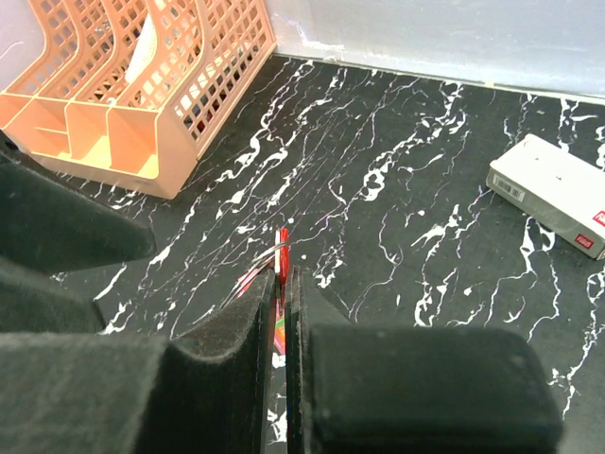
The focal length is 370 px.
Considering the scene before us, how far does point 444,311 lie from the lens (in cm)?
31.7

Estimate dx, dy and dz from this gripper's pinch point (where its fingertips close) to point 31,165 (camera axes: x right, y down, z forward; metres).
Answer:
(-0.119, -0.047, 0.023)

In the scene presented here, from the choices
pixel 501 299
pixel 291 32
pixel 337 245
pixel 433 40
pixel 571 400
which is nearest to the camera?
pixel 571 400

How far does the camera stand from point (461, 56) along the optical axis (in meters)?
0.46

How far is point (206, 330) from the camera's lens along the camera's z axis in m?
0.08

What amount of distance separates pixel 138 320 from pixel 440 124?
397 mm

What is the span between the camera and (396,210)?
381 millimetres

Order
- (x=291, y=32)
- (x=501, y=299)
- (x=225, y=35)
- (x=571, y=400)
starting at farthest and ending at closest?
(x=291, y=32)
(x=225, y=35)
(x=501, y=299)
(x=571, y=400)

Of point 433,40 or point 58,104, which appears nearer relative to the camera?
point 433,40

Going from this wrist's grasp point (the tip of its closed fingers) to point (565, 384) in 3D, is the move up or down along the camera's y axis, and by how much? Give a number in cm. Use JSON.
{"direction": "down", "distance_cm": 9.5}

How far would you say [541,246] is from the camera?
326mm

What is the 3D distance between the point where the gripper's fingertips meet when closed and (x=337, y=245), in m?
0.23

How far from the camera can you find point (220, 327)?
8.3cm

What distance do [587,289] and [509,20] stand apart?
0.30 metres

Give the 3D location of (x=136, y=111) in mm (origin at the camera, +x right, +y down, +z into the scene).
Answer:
(-197, -141, 436)

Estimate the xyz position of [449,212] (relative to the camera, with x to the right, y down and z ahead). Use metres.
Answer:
(0.144, -0.018, 0.365)

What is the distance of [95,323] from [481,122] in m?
0.42

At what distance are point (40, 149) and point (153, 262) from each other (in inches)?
11.07

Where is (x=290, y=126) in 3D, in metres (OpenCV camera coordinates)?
(-0.016, -0.137, 0.488)

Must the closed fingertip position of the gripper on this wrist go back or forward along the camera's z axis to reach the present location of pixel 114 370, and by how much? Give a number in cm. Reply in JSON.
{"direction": "back", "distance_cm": 11.8}

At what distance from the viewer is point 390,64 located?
0.51m

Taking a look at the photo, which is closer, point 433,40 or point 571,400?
point 571,400

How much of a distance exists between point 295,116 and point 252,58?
140 millimetres

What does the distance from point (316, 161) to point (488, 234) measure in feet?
0.67

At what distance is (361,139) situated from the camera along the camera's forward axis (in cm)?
44.5

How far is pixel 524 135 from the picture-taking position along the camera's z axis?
39.1 cm

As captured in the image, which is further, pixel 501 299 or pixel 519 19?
pixel 519 19
